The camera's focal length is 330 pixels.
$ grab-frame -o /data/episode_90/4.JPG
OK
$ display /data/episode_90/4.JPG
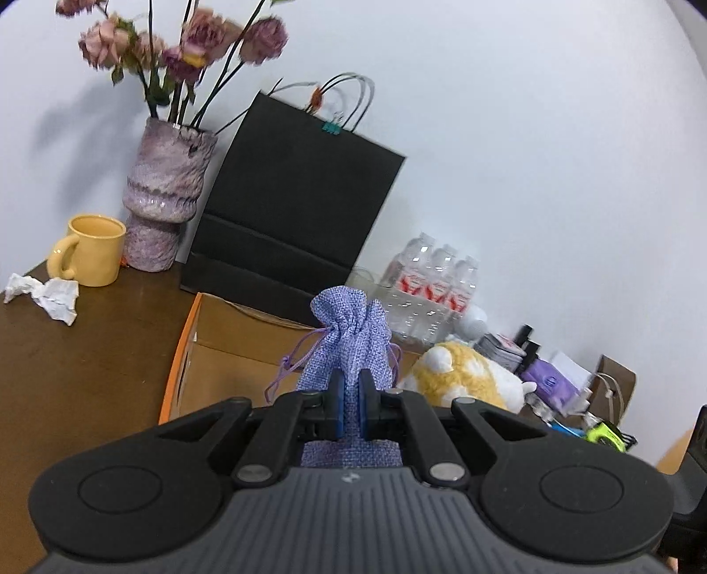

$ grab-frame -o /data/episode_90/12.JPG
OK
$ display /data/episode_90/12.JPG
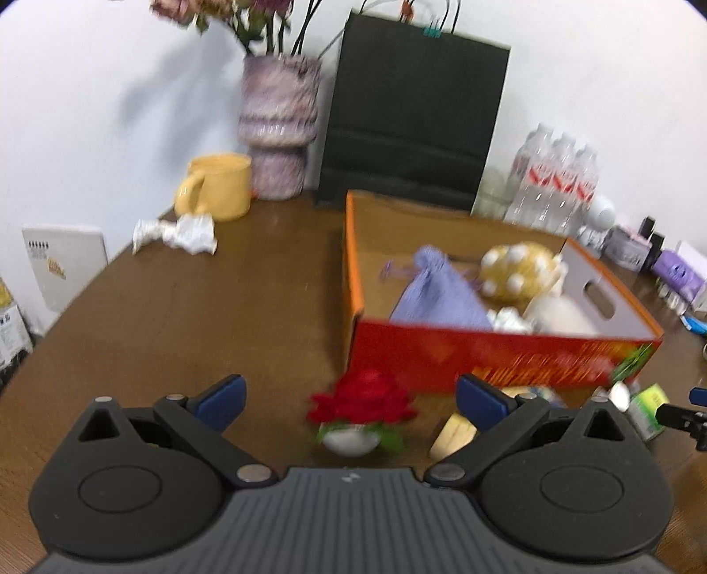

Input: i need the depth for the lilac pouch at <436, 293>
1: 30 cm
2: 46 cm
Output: 1: 30 cm
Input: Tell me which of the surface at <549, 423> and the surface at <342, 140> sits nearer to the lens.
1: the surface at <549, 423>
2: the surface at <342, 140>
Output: 1: the surface at <549, 423>
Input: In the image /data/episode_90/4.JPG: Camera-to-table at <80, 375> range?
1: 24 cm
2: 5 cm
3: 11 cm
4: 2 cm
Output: 1: 24 cm
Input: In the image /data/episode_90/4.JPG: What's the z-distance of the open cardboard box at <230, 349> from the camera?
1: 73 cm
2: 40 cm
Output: 2: 40 cm
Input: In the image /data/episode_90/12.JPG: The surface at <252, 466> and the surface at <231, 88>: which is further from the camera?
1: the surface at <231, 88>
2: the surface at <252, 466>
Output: 1: the surface at <231, 88>
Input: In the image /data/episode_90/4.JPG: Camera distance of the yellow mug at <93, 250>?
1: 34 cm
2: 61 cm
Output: 1: 34 cm
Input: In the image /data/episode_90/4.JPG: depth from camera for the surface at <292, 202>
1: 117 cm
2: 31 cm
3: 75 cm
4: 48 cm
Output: 4: 48 cm
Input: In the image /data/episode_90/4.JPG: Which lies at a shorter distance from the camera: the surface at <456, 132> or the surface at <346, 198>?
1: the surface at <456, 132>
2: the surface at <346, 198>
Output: 2: the surface at <346, 198>
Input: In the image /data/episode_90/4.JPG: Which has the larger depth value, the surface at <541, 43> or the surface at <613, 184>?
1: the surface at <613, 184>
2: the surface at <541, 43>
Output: 1: the surface at <613, 184>
